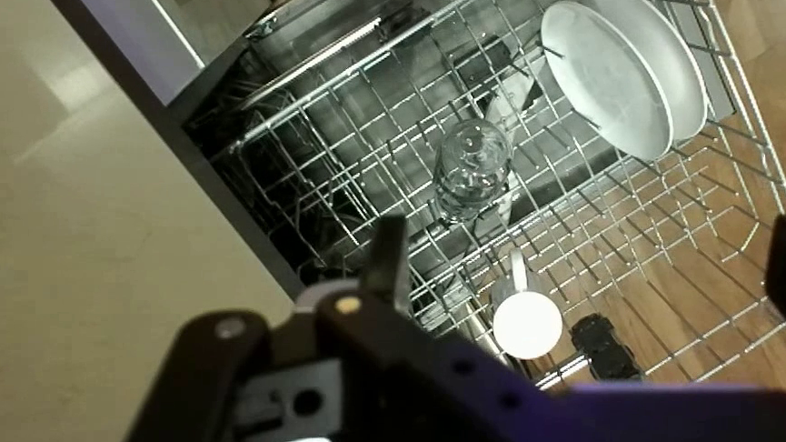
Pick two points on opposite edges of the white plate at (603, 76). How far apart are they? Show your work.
Real span ≈ 19.9 cm
Edges: (555, 4), (656, 157)
Apparent span = √((656 − 555)² + (157 − 4)²) = 183 px
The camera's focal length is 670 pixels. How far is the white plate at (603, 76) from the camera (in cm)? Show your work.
Depth = focal length × real span / apparent span = 670 × 19.9 / 183 = 72.9 cm
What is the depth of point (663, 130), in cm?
69.6
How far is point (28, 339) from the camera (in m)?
0.453
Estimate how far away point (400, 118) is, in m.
0.822
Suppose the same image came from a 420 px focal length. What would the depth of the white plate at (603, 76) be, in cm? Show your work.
Depth = focal length × real span / apparent span = 420 × 19.9 / 183 = 45.7 cm
